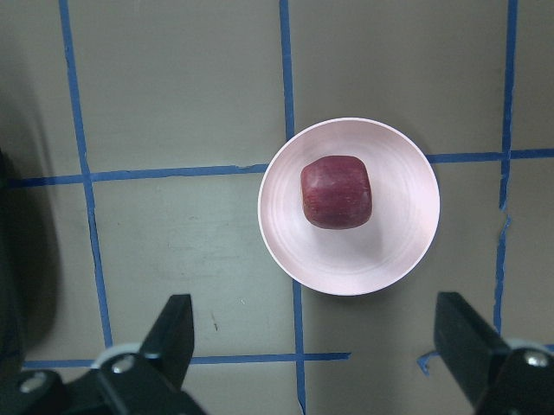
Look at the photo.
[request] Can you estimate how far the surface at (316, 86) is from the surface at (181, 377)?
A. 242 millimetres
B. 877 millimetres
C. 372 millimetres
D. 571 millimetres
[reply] C. 372 millimetres
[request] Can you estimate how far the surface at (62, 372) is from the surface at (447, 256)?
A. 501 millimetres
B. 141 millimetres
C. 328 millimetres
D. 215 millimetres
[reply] A. 501 millimetres
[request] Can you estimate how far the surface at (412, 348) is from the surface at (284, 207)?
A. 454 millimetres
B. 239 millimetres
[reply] B. 239 millimetres
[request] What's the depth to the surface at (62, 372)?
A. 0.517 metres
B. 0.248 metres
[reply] A. 0.517 metres
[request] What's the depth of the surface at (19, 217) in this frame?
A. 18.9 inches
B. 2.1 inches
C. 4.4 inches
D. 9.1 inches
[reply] A. 18.9 inches
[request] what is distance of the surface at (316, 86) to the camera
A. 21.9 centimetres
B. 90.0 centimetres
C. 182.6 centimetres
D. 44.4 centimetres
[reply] D. 44.4 centimetres
